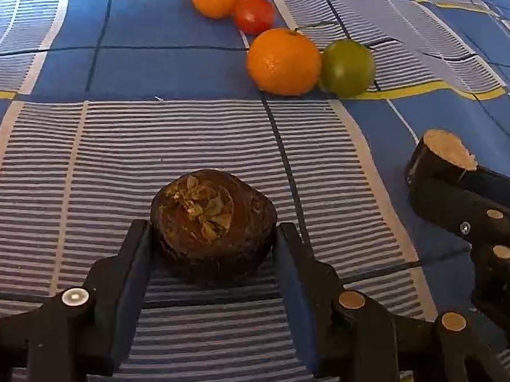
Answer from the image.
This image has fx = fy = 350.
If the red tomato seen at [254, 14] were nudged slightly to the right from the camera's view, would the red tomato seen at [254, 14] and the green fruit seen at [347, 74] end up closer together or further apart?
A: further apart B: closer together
B

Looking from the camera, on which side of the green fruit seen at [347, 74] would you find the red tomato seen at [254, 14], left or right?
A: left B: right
A

